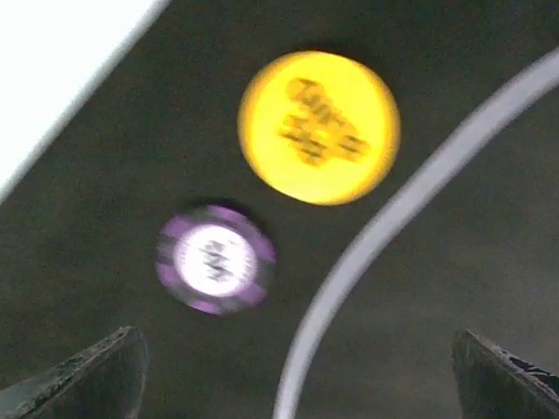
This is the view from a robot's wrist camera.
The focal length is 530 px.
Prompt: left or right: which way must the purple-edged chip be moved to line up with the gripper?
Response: right

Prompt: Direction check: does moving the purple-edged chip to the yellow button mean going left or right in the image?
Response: right

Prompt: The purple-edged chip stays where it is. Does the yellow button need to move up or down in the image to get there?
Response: down

